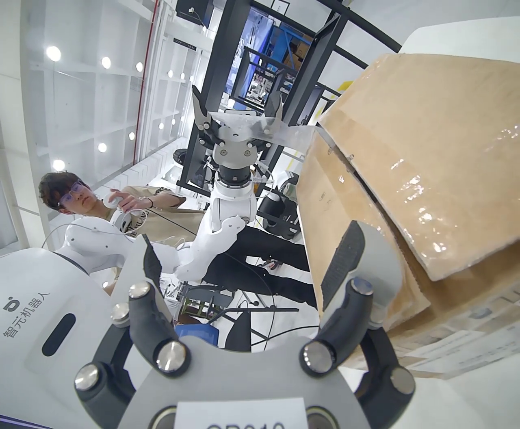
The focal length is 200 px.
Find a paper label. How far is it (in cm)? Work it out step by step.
Position in the image: (268, 413)
Edges: (176, 413), (306, 413)
Span in pixels = 306 - 176 = 130 px
Physical span ≈ 3.1 cm
Depth = focal length * physical span / span in pixels = 200 * 3.1 / 130 = 4.8 cm
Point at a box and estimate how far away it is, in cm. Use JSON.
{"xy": [423, 134], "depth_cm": 14.0}
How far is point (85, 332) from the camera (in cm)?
32.7
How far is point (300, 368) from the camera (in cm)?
5.5
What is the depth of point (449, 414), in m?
0.179
